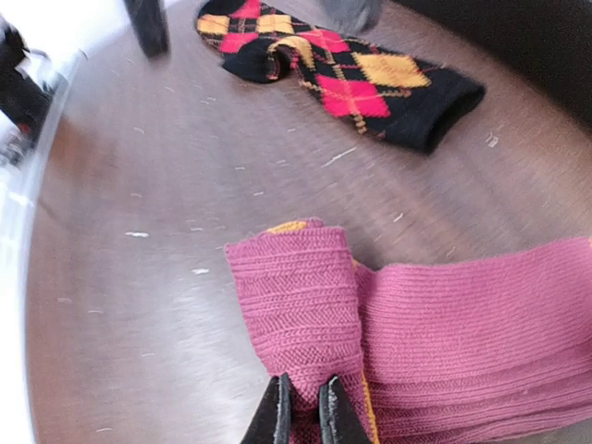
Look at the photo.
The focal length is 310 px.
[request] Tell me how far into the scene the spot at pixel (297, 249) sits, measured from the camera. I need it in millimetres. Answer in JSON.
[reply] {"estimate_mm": 95}
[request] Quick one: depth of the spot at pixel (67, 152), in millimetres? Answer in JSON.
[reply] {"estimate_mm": 240}
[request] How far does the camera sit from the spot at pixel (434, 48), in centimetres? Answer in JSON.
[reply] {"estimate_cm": 19.0}
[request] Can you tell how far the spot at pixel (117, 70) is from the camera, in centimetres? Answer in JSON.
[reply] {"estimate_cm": 30.7}
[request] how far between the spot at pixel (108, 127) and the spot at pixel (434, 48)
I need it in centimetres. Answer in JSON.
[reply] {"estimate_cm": 27.5}
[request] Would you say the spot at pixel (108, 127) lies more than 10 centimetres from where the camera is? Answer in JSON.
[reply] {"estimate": true}
